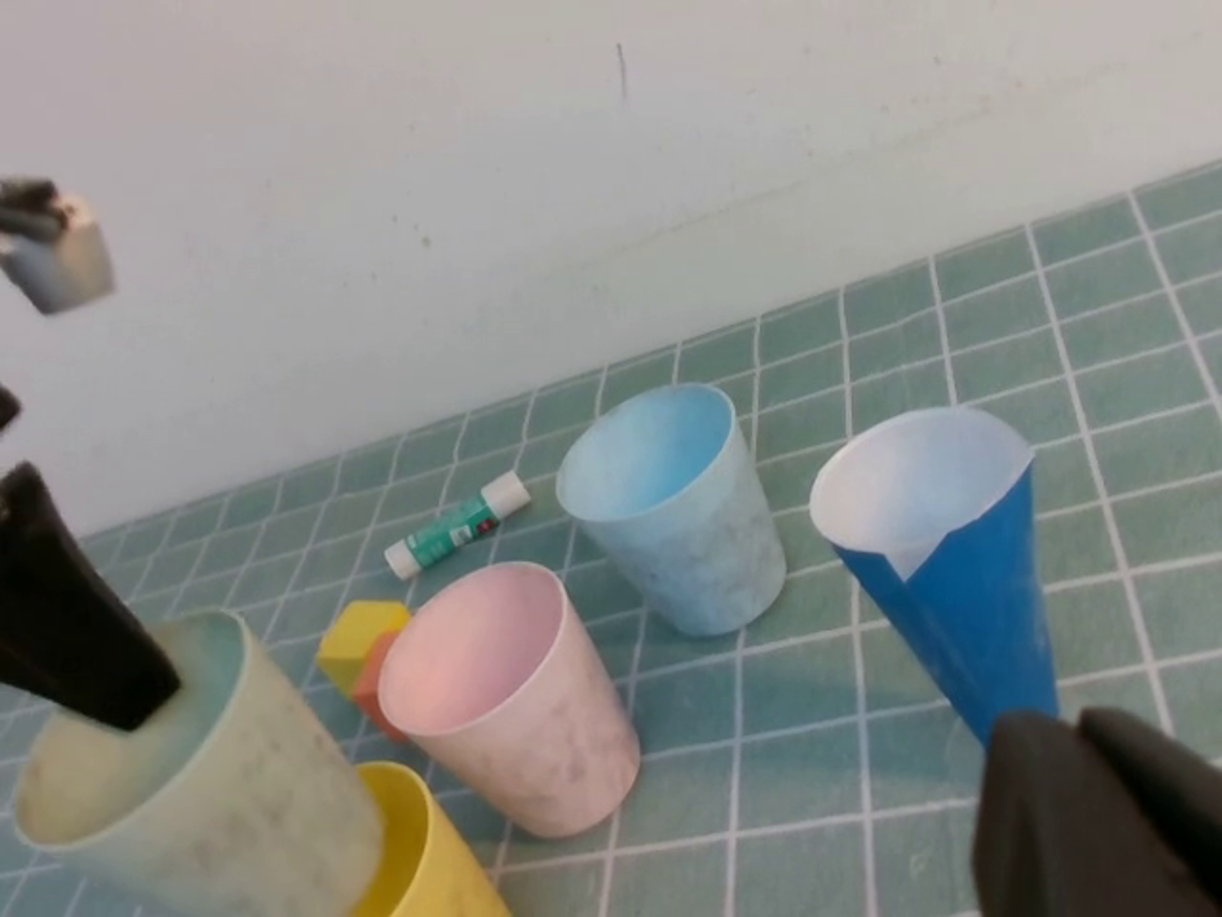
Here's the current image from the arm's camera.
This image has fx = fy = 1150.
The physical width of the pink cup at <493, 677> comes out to 71 mm.
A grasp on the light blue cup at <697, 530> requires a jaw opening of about 68 mm.
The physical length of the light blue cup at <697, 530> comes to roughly 106 mm.
